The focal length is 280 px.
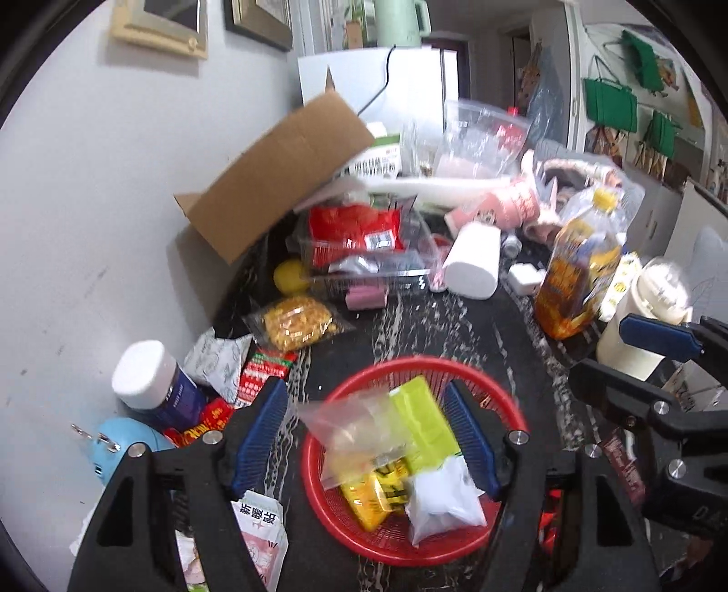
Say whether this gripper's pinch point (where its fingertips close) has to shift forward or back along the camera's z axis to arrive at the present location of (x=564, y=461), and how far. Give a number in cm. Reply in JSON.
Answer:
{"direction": "back", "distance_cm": 7.0}

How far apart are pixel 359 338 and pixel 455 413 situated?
0.25 meters

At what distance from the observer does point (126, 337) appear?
227 millimetres

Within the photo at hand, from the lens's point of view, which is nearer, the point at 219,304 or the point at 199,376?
the point at 199,376

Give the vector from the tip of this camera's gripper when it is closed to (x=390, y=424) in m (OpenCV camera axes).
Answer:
(0.022, 0.055, 0.073)

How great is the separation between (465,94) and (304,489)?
3.92m

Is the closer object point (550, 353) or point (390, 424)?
point (390, 424)

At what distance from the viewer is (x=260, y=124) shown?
0.57 meters

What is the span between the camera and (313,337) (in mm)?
340

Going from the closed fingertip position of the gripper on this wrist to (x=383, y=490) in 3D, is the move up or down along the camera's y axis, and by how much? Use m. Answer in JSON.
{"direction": "down", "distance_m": 0.103}

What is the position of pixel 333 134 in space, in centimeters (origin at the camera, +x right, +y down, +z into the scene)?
(-3.2, -19.2, 26.4)

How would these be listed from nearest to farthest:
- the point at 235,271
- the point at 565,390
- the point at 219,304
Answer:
the point at 565,390 < the point at 219,304 < the point at 235,271

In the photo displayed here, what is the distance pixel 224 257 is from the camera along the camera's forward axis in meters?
0.30

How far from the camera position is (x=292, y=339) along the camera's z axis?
329 mm

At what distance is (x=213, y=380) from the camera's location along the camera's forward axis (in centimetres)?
27.7

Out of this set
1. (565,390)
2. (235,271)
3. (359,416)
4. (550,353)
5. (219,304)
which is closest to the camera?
(359,416)

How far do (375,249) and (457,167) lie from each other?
0.928 ft

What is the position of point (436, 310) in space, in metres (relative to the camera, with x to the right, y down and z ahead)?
(0.102, 0.003, 0.376)

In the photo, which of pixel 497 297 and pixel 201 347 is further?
pixel 497 297

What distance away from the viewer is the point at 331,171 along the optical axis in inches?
11.15

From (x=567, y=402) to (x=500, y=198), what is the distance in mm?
348

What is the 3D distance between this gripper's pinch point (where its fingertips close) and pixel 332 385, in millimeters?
181

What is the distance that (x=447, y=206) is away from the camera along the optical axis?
503mm

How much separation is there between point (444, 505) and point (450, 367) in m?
0.12

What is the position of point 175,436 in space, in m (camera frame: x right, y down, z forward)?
(-0.190, 0.130, 0.217)

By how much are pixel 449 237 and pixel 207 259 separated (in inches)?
17.08

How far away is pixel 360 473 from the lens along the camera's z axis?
18.6cm
